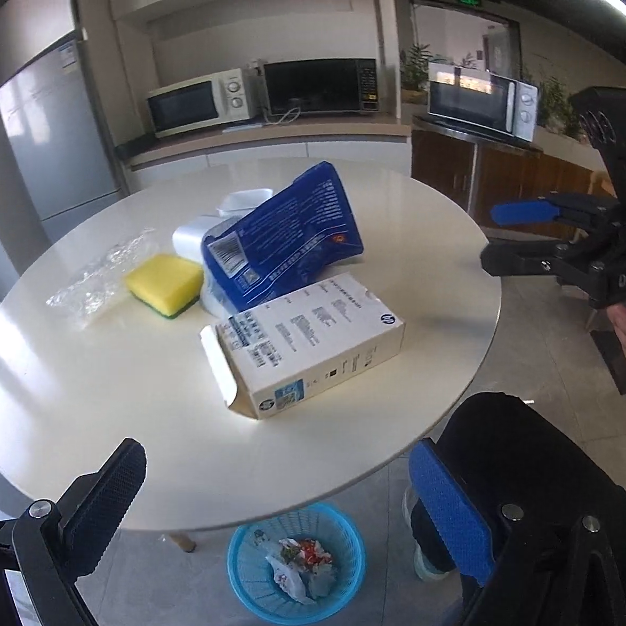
In standard image coordinates, is the x value of the fridge at (59,134) greater than half the image width?
=> no
To move the yellow sponge at (166,283) away from the middle of the image, do I slide it right or left?
=> left
Tracing a straight line with your finger from the blue packet at (283,246) toward the yellow sponge at (166,283), do you move right or left?
=> left
